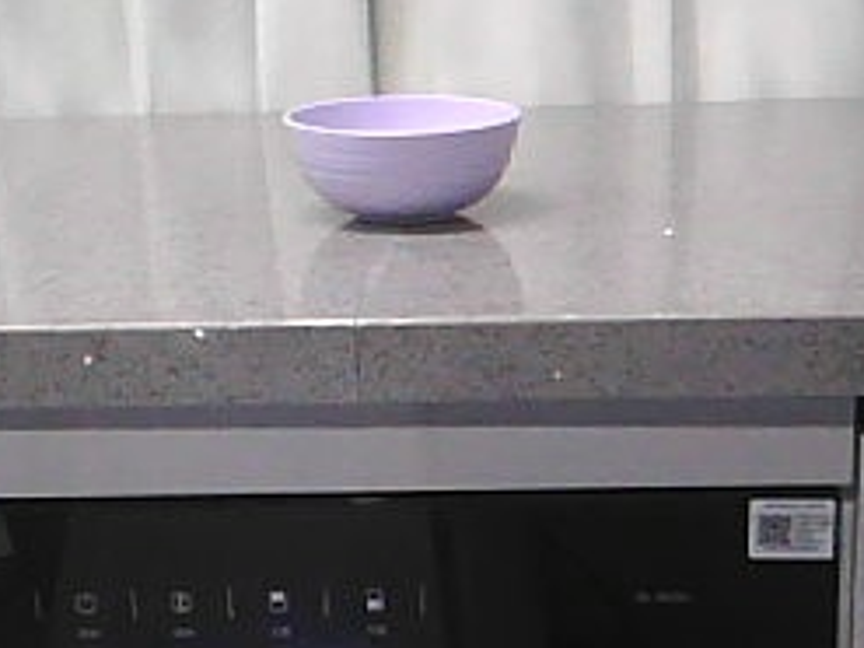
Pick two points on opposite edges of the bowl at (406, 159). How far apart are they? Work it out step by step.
True size ≈ 11.4 cm
Edge pixels: (299, 159), (508, 159)
Apparent size = 508 − 299 = 209 px
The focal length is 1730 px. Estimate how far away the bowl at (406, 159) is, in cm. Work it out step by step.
Distance = focal length × true size / apparent size = 1730 × 11.4 / 209 = 94.4 cm
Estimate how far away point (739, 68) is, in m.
1.375
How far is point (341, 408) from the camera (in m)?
0.801
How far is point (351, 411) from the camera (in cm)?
80.2
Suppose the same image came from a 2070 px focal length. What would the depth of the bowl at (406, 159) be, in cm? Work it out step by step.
Distance = focal length × true size / apparent size = 2070 × 11.4 / 209 = 112.9 cm
